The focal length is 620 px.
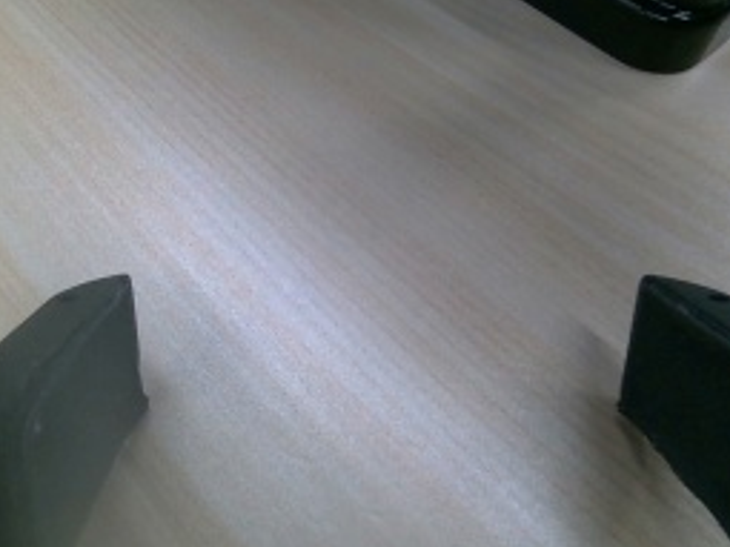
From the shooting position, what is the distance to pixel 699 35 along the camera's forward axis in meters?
0.134

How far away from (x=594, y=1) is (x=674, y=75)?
2.4 cm

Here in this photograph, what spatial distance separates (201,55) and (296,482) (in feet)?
0.317

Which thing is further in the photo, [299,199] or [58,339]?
[299,199]

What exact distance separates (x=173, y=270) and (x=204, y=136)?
32 millimetres

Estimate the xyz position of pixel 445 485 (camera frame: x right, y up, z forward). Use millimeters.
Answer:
(12, -33, 97)

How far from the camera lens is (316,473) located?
0.096 m

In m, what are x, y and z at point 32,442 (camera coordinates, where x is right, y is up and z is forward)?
(-0.034, -0.017, 0.060)

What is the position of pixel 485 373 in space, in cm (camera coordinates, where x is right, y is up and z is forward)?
(2.0, -1.7, 10.6)

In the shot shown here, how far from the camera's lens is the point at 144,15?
145 mm

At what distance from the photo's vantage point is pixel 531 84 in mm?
138

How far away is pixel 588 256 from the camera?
0.118m

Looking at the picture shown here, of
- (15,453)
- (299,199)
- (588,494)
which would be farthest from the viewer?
(299,199)

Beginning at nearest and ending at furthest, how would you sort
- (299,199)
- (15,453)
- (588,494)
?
(15,453)
(588,494)
(299,199)

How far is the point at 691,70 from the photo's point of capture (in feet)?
0.468

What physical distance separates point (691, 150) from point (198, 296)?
103 mm

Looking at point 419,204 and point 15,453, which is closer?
point 15,453

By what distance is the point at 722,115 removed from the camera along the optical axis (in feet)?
0.447

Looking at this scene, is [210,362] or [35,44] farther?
[35,44]

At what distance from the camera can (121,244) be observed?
114 mm

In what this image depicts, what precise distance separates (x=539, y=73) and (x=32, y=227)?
0.365 feet

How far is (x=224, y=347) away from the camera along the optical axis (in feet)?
0.346
